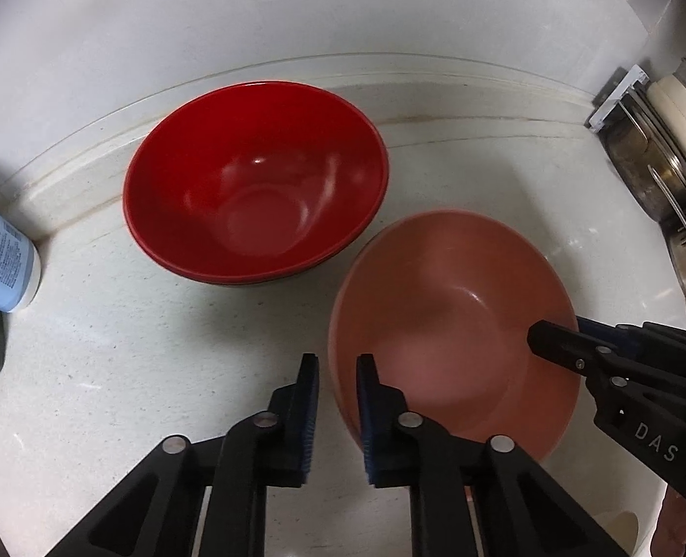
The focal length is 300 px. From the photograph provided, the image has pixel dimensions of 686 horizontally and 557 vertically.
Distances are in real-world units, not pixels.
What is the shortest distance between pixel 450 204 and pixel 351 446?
17.1 cm

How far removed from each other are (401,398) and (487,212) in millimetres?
175

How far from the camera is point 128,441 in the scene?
117mm

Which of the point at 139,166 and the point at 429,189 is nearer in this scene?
the point at 139,166

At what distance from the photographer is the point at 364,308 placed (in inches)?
5.33

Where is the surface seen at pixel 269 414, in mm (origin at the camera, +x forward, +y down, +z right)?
(77, 38, -21)

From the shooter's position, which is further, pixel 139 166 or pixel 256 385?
pixel 256 385

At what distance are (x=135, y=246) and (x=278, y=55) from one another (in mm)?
152

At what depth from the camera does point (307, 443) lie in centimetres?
7.4

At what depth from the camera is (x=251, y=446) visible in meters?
0.064

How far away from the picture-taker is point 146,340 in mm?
140

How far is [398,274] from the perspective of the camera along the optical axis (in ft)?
0.476

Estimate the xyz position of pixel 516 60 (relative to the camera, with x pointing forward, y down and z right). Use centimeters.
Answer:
(20.4, -21.9, 17.4)

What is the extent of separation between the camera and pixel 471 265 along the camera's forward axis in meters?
0.151

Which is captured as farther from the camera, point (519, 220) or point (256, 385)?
point (519, 220)

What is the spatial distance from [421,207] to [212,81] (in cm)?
16.2

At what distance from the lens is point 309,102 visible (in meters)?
0.142
